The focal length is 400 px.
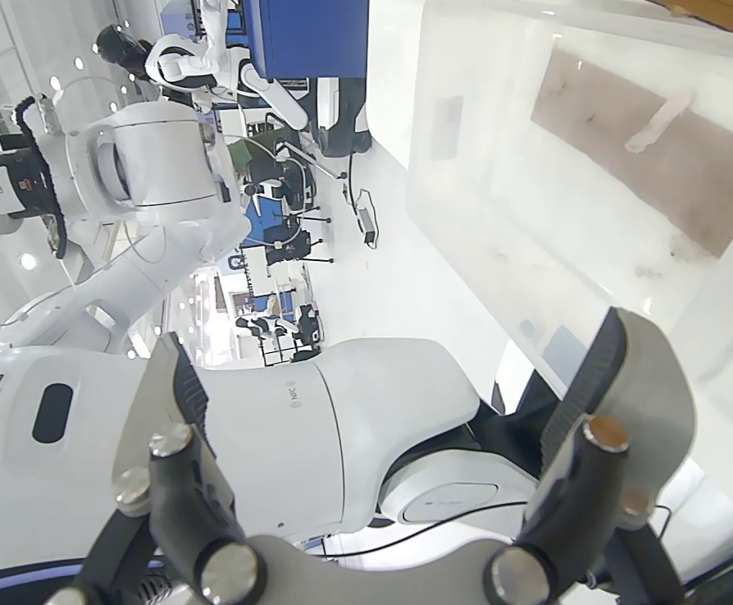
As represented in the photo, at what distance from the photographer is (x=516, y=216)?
1.296 feet

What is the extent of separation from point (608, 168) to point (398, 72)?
40.0 centimetres

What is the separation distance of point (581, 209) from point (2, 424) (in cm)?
51.8

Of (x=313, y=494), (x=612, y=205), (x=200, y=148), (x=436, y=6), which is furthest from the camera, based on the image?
(x=313, y=494)

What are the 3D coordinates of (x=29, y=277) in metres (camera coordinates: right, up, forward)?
(-3.934, 0.306, 4.471)

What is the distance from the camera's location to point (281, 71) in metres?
1.365

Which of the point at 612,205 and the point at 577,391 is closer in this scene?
the point at 577,391

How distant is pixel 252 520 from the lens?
0.399 metres

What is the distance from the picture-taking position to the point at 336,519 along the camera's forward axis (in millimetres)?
445

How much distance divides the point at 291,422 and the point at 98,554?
0.391 meters

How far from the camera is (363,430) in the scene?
1.486 feet

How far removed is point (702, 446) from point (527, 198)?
9.64 inches

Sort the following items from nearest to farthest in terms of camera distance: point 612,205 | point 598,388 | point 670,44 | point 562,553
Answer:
1. point 562,553
2. point 598,388
3. point 670,44
4. point 612,205

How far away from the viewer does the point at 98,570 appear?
69 mm

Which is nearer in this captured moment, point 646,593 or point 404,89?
point 646,593

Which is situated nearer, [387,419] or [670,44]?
[670,44]

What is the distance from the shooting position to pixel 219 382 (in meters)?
0.481

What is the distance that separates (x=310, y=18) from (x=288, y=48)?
0.119m

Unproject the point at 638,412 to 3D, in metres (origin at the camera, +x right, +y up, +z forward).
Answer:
(0.058, -0.023, 0.080)

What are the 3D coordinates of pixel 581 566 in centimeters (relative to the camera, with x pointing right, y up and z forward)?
(3.6, -4.3, 6.2)

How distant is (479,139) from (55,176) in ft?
1.311

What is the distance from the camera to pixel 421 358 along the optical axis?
551 mm

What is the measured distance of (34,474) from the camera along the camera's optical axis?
11.93 inches
